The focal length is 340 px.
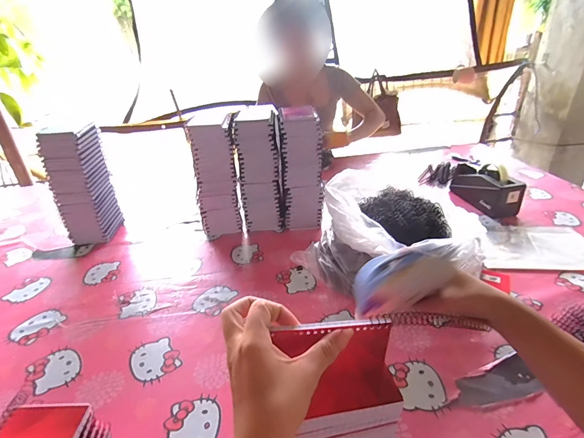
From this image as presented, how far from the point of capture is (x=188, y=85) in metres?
1.723

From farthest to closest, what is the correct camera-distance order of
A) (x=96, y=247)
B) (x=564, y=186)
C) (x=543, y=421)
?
(x=564, y=186) > (x=96, y=247) > (x=543, y=421)

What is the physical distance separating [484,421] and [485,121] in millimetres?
2112

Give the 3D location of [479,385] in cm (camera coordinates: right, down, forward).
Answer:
(26.8, 23.8, 49.2)

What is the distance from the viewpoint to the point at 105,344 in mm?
589

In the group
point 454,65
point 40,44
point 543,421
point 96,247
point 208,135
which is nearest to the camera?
point 543,421

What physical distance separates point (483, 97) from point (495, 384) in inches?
78.91

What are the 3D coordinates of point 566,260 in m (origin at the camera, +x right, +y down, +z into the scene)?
(0.594, 0.091, 0.746)

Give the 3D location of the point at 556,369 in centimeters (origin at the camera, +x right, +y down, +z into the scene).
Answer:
(25.0, 14.3, 32.6)

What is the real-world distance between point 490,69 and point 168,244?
2.095 metres

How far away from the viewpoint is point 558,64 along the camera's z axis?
190.9 centimetres

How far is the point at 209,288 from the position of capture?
705mm

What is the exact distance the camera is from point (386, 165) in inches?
49.24

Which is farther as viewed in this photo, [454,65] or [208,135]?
[454,65]

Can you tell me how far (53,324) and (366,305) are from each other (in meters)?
0.597

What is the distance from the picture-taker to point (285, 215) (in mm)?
879

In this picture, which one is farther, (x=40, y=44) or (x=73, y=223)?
(x=40, y=44)

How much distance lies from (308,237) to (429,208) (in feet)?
0.939

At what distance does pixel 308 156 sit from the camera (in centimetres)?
81.6

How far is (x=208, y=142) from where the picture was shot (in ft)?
2.561

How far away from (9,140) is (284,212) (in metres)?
1.290

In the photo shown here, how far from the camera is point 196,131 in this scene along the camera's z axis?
76.3 cm
